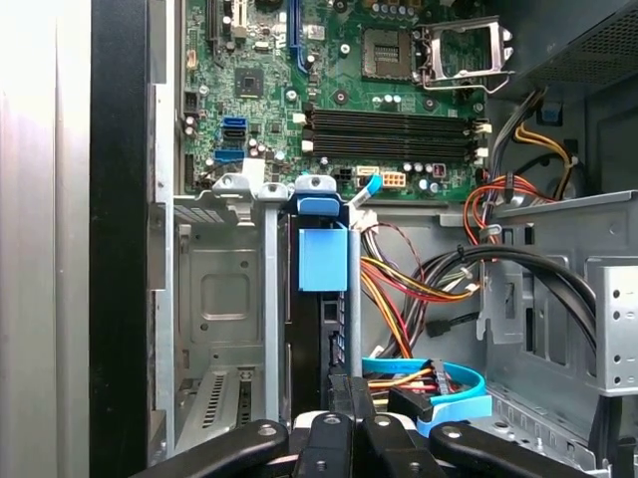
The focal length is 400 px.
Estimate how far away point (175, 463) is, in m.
0.085
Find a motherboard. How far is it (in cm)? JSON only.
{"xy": [300, 87], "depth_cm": 30.4}
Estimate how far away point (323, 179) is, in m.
0.163
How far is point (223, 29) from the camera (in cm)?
29.1
